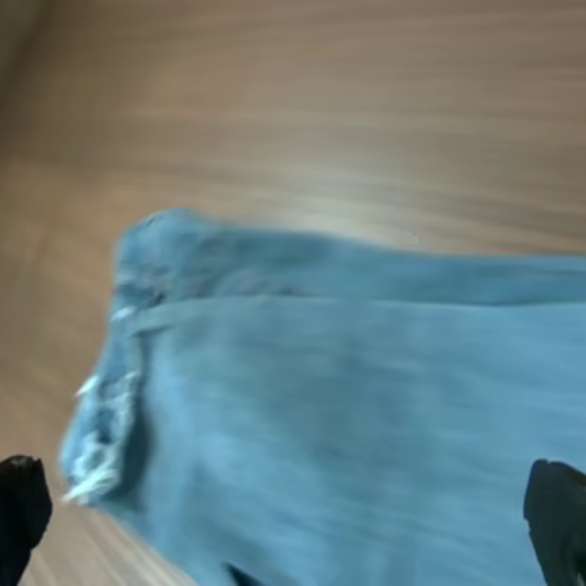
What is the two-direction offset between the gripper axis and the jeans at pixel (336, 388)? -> right 1.0 inches, then down 3.9 inches
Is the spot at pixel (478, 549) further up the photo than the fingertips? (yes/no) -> no
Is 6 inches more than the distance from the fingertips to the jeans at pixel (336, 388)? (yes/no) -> no
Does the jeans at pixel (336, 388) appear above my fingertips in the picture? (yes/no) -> yes
